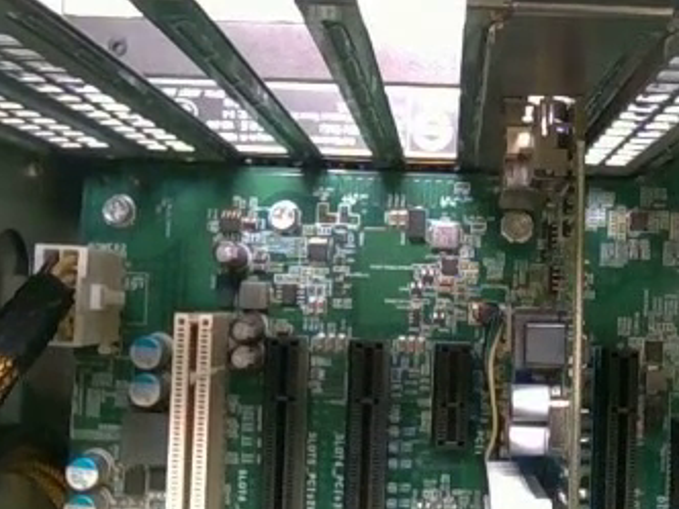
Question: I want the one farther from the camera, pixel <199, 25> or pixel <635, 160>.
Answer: pixel <635, 160>

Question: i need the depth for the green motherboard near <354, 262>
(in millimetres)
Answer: About 205 millimetres.

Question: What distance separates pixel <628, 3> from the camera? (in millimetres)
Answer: Pixel <628, 3> sits about 92 millimetres away.

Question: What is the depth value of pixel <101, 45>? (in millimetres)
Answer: It's about 124 millimetres away.

